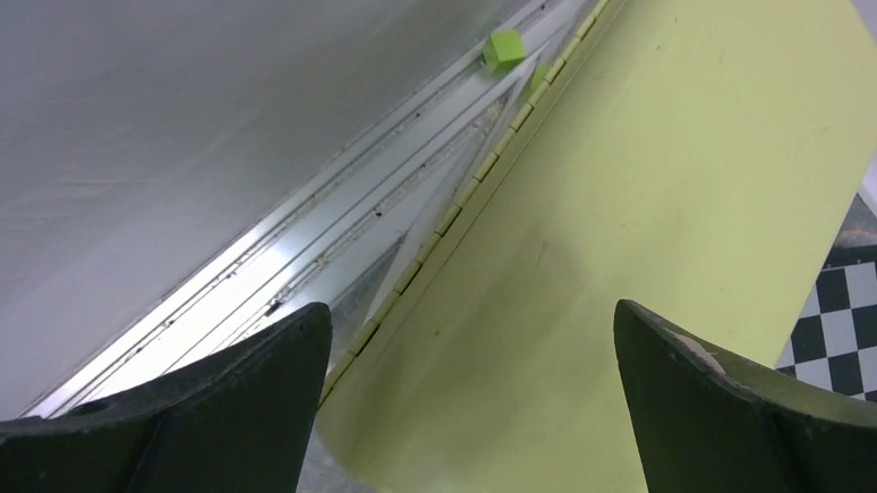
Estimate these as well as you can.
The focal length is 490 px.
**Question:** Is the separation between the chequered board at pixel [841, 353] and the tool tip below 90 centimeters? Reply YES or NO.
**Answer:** YES

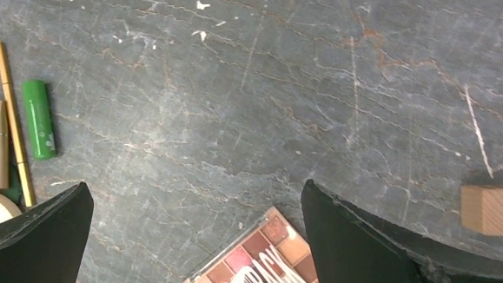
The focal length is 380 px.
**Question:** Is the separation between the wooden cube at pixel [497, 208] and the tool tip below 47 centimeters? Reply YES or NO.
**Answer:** YES

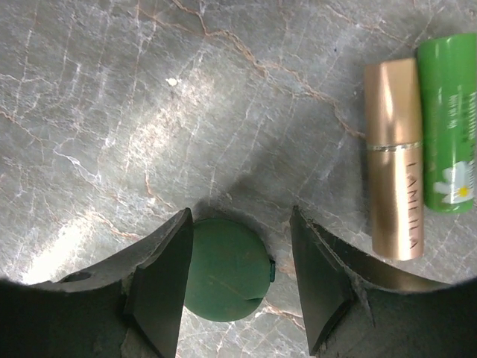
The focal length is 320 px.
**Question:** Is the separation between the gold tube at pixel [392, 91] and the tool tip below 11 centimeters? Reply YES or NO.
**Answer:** YES

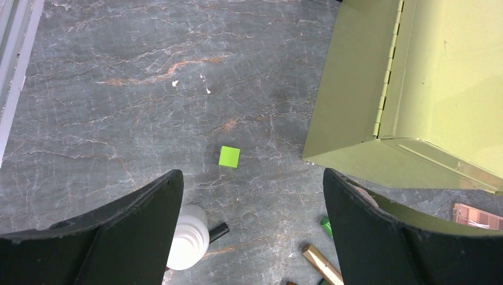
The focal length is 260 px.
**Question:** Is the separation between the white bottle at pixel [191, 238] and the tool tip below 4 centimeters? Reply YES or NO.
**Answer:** NO

